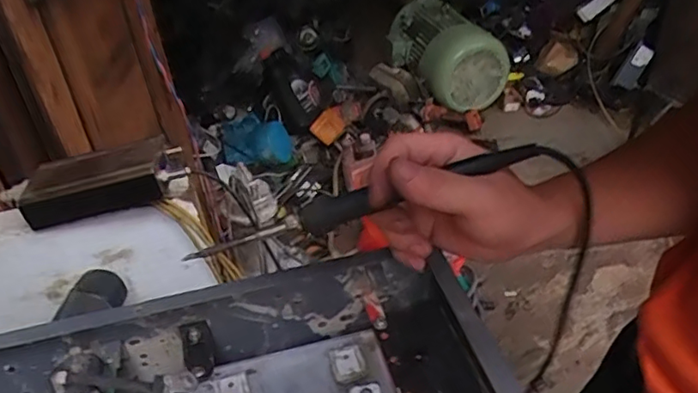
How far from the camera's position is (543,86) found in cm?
245.4

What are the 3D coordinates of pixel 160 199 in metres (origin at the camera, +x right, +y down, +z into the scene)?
(-0.206, 0.004, 0.638)

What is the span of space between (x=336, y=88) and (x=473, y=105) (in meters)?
0.552

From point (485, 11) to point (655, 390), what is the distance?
2.475 m

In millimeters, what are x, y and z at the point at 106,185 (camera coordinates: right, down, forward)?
(-249, -11, 600)

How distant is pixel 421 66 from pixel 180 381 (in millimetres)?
2174

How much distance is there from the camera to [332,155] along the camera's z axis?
2.207 metres

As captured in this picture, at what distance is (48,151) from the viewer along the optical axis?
3.526ft

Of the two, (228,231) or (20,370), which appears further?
(228,231)

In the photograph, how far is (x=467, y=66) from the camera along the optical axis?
232.4 cm

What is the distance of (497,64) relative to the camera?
2.354m

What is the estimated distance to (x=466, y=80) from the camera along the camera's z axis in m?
2.322

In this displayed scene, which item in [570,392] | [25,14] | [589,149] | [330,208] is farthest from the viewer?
[589,149]

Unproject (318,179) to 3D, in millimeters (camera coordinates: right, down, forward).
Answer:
(-106, -61, 2046)

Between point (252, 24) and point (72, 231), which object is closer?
point (72, 231)

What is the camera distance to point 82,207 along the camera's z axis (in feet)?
2.003

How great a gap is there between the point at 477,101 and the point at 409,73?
0.990 ft

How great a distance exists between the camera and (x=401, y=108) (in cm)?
233.0

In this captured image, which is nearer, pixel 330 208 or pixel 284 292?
pixel 330 208

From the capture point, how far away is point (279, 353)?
0.416 metres

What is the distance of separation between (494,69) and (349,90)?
1.959 ft

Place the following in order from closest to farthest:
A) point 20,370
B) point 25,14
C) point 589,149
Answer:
1. point 20,370
2. point 25,14
3. point 589,149

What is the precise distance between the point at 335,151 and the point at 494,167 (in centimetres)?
187.5
